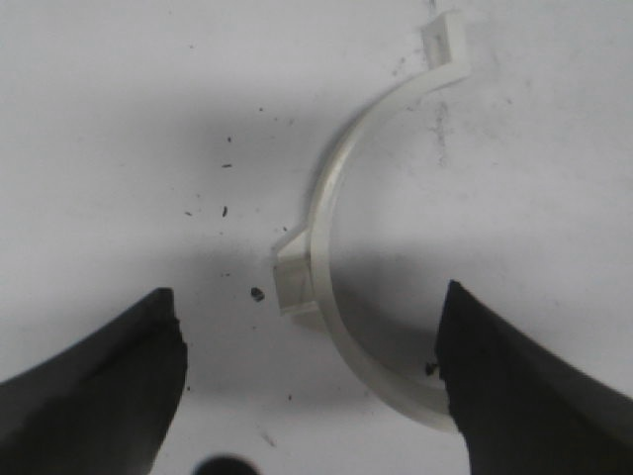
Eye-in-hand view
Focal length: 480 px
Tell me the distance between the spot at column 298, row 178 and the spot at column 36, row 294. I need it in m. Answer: Best guess: 0.095 m.
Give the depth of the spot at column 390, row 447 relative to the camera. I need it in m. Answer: Roughly 0.177 m from the viewpoint.
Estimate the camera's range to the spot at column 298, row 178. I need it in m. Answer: Approximately 0.169 m.
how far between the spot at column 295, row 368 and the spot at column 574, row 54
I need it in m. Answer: About 0.151 m.
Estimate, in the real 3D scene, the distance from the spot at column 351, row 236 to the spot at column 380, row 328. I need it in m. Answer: Approximately 0.035 m.
